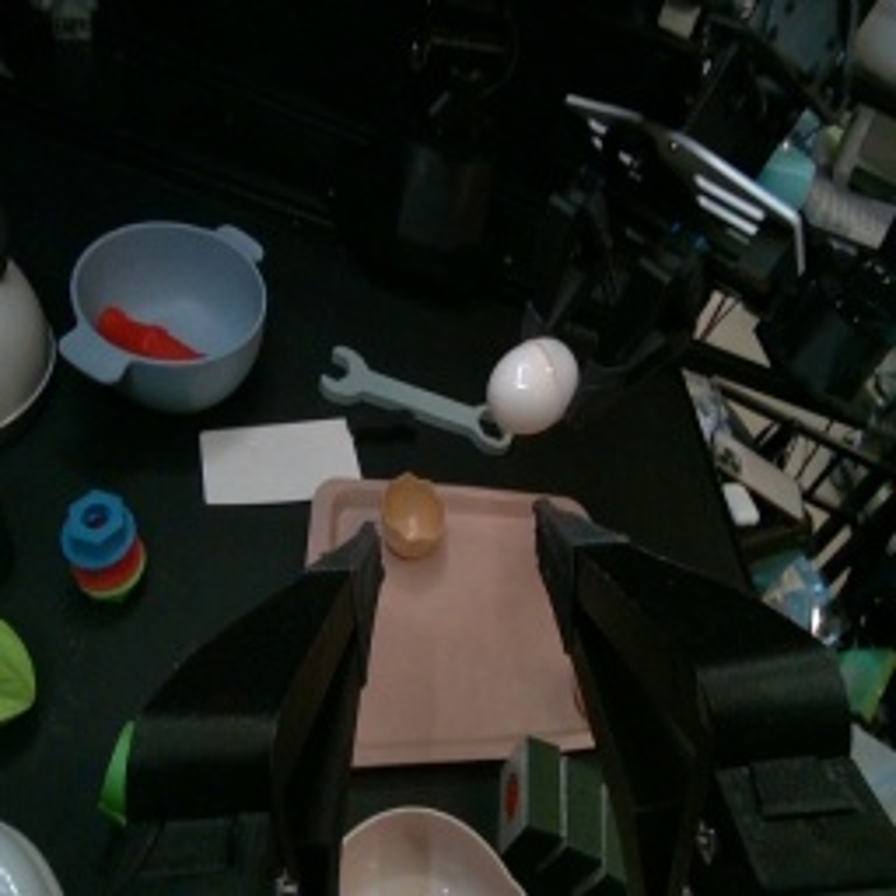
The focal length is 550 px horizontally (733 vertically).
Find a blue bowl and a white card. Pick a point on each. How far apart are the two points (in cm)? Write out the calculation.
Blue bowl: pixel (166, 299), depth: about 39.8 cm
White card: pixel (281, 463), depth: about 37.6 cm
Difference in the image plane: about 12.8 cm
Depth difference = 39.8 - 37.6 = 2.2 cm
Total distance = sqrt(difference in the image plane^2 + depth difference^2) = sqrt(12.8^2 + 2.2^2) = 13.0 cm
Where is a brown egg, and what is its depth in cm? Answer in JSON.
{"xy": [407, 519], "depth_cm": 35.3}
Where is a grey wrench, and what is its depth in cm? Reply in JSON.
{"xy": [386, 386], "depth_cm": 44.2}
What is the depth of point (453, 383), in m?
0.479
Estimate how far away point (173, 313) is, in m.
0.400
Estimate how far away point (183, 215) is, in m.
0.488
